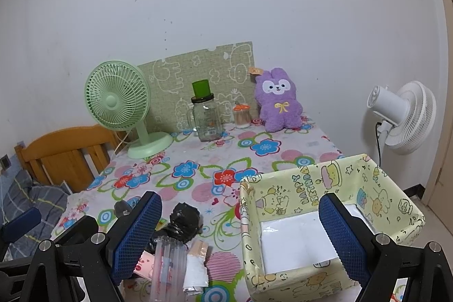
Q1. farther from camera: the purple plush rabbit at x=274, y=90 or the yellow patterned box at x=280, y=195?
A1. The purple plush rabbit

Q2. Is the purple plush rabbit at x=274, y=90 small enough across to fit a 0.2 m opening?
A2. Yes

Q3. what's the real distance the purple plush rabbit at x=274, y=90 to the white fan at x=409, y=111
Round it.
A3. 0.50 m

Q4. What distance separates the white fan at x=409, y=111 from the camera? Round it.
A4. 0.56 m

